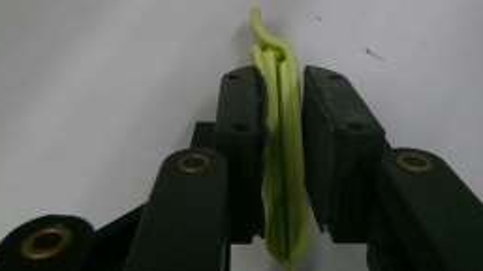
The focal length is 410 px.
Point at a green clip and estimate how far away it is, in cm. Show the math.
Position in the image: (282, 159)
Opposite edges: (273, 35), (291, 269)
Apparent size = sqrt((291 - 273)^2 + (269 - 35)^2) = 235 px
Physical size: about 5.8 cm
Distance from the camera = focal length * physical size / apparent size = 410 * 5.8 / 235 = 10.1 cm
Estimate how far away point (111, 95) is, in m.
0.12
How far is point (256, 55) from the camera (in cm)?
10.1
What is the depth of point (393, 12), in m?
0.12
